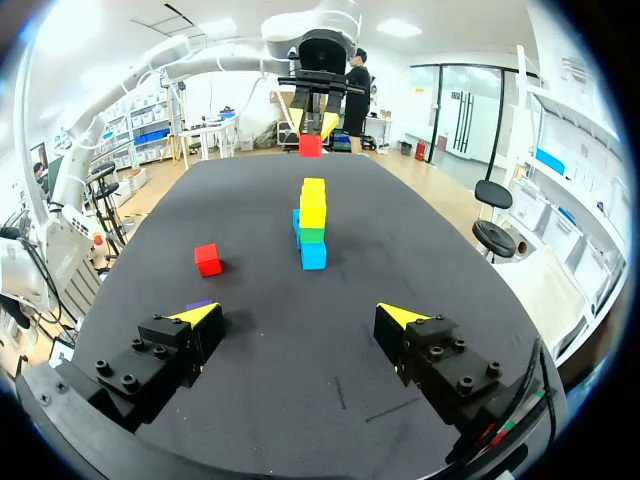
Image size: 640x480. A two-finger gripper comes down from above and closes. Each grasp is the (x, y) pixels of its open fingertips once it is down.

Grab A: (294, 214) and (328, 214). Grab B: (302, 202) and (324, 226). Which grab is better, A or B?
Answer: A

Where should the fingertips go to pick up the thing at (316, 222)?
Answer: [[292, 212], [330, 213]]

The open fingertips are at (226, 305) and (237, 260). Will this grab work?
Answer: No

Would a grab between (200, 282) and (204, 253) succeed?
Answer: Yes

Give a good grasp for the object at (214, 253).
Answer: [[192, 269], [228, 261]]

